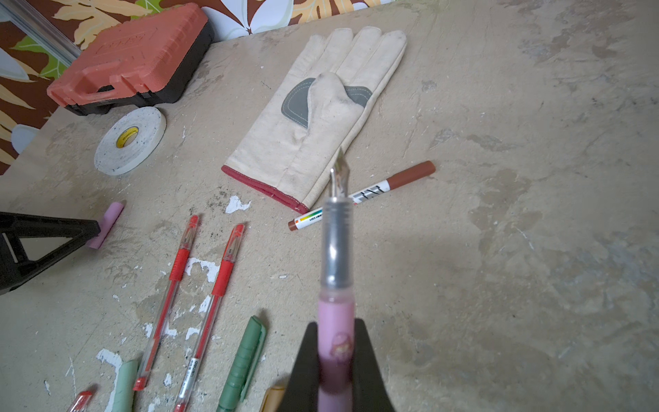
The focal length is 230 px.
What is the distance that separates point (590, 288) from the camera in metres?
0.15

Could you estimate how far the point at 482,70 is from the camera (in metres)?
0.25

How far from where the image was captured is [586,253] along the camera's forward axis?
0.16m

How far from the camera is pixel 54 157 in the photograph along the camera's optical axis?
1.362ft

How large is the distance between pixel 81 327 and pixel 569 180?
46.9 cm

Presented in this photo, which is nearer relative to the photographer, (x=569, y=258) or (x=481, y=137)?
(x=569, y=258)

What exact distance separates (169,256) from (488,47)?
1.346ft

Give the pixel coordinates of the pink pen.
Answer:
[336,250]

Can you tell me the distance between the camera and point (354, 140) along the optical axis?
25.1 cm

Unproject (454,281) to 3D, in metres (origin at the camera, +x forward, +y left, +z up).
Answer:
(0.169, -0.092, -0.053)

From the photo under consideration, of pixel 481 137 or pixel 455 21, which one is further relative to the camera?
pixel 455 21

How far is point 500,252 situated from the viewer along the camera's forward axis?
16.9cm

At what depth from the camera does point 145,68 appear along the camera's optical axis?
338 millimetres

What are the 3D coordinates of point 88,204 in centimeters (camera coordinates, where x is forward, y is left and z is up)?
(32.9, 34.2, 0.0)

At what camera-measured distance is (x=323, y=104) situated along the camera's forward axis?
0.26 metres

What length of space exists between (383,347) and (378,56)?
0.28 meters

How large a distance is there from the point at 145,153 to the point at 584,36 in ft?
1.76

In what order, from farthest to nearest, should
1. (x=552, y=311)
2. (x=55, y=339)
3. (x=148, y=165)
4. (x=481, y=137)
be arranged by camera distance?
(x=148, y=165), (x=55, y=339), (x=481, y=137), (x=552, y=311)
